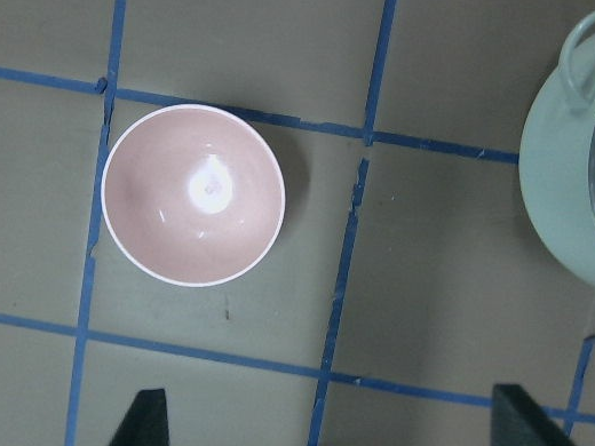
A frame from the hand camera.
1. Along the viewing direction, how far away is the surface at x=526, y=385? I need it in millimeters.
519 millimeters
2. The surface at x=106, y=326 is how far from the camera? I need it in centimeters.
52.0 centimeters
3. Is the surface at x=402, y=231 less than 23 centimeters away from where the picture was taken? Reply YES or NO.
NO
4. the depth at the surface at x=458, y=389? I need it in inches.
20.5 inches
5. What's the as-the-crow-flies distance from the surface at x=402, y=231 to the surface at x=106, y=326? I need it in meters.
0.301 meters
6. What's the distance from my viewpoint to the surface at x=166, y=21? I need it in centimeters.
47.0 centimeters
